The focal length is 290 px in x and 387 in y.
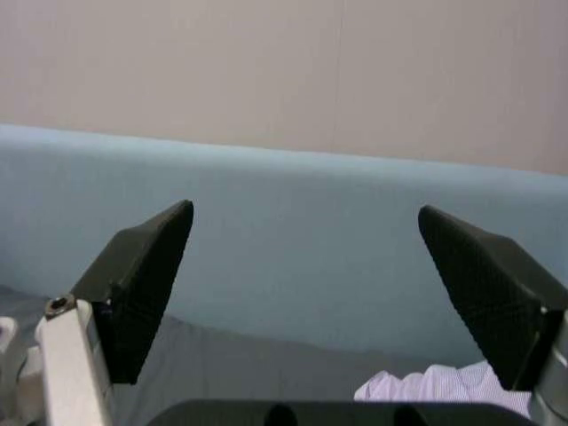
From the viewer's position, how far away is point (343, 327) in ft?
2.514

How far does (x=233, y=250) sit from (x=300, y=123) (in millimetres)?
335

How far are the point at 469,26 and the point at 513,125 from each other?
0.235m

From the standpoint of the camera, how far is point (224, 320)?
2.647 feet

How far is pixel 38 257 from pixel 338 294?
2.893 ft

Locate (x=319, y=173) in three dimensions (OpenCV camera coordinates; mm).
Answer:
(100, -74, 734)

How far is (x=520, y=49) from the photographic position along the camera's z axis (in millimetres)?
749

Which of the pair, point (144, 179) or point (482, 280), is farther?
point (144, 179)

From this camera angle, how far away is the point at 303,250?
75.4 cm

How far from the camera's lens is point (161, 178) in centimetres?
78.0

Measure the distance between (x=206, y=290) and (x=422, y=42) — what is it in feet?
2.547

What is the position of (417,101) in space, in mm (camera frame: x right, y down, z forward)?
(381, -231, 800)

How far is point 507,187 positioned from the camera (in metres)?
0.691

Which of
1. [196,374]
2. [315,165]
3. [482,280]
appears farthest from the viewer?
[315,165]

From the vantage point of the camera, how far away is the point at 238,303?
796 mm

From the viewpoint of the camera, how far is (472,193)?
0.694 m

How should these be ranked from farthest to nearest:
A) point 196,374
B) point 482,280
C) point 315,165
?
point 315,165, point 196,374, point 482,280

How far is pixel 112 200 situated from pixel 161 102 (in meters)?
0.263

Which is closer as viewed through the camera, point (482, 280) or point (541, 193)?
point (482, 280)

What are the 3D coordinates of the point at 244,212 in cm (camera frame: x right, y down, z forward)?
(-9.4, 0.0, 76.2)

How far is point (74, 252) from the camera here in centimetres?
84.3

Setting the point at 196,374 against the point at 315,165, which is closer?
the point at 196,374

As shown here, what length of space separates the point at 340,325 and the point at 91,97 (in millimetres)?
914
